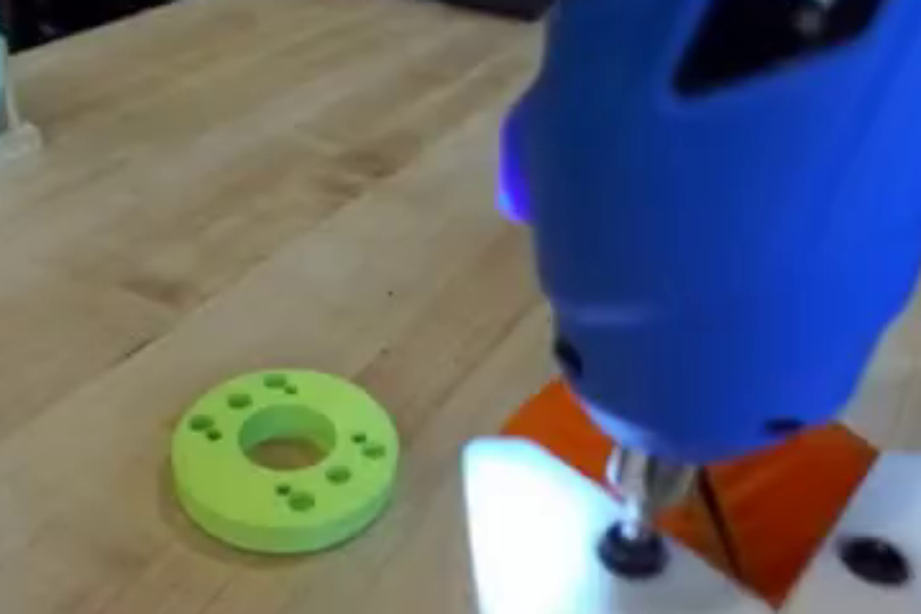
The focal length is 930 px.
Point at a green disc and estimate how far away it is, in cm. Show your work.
Position in the image: (275, 510)
Opposite edges: (170, 460), (395, 460)
Size in the image = 395 − 170 = 225 px
Actual size ≈ 8.6 cm
Distance = focal length × actual size ÷ size in the image = 930 × 8.6 ÷ 225 = 35.5 cm
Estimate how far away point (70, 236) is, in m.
0.504
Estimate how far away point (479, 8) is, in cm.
86.6
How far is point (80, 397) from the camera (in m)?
0.404
